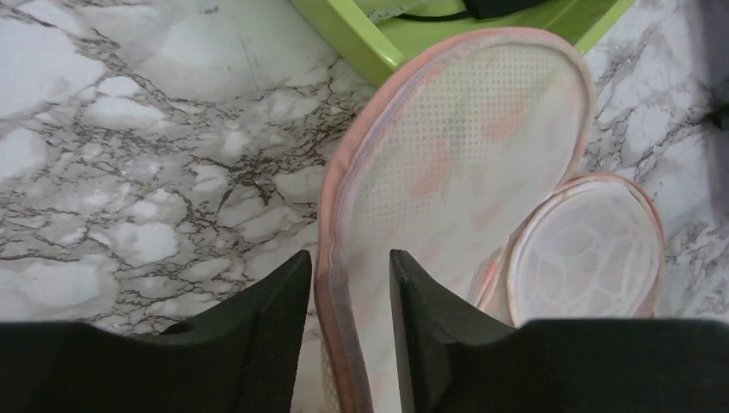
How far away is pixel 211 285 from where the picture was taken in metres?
0.212

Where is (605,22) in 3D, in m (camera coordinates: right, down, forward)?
(0.132, -0.105, 0.205)

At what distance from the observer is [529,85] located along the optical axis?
0.582ft

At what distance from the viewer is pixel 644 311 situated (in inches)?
13.10

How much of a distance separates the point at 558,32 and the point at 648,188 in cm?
22.9

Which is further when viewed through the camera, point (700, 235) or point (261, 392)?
point (700, 235)

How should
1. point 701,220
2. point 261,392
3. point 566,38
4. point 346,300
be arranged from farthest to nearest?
point 701,220 > point 566,38 > point 346,300 > point 261,392

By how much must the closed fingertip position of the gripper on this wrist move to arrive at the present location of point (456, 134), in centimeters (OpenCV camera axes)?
(4.7, -5.3, 1.9)

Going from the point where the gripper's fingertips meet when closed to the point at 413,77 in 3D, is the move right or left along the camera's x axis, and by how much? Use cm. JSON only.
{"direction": "right", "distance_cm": 2.6}

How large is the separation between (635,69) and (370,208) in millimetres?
332

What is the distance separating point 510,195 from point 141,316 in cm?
21.2

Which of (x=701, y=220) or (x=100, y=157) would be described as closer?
(x=100, y=157)

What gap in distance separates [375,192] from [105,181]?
141 mm

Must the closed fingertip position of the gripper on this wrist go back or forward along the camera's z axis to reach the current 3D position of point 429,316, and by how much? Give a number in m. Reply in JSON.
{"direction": "back", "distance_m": 0.068}

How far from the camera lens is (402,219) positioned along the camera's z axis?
0.558 feet

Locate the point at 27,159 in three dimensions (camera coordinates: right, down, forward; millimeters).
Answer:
(-162, -25, 175)

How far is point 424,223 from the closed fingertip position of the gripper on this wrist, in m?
0.047

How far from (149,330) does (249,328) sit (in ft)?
0.545

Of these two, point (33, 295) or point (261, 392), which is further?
point (33, 295)

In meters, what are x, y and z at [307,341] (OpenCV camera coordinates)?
(-0.039, 0.083, 0.238)

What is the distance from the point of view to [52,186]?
180 millimetres

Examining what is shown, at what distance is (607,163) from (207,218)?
0.336 meters

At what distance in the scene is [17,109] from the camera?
0.172m

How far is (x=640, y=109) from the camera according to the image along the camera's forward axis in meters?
0.347

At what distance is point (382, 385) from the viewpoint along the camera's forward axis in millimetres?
207

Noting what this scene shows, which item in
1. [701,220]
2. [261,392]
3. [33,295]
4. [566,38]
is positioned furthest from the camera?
[701,220]

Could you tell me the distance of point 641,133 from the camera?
1.152 feet
